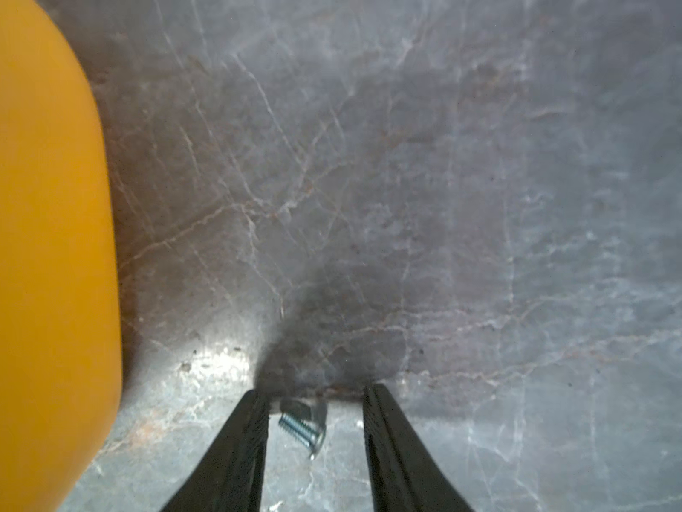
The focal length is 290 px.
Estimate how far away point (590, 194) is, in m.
0.080
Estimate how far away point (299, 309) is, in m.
0.092
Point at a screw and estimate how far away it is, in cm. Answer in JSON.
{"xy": [300, 429], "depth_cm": 9.7}
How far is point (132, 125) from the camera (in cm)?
8.2
